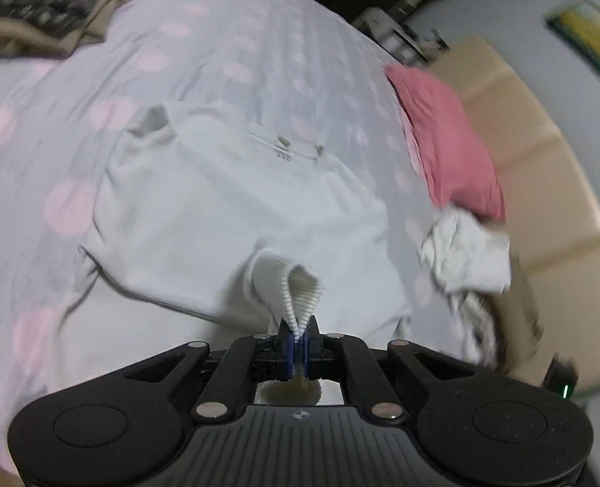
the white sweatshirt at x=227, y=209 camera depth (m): 0.363
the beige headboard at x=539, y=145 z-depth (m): 0.878
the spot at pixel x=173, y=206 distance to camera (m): 0.315
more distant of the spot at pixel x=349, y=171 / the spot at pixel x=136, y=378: spot at pixel x=349, y=171
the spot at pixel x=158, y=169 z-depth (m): 0.317
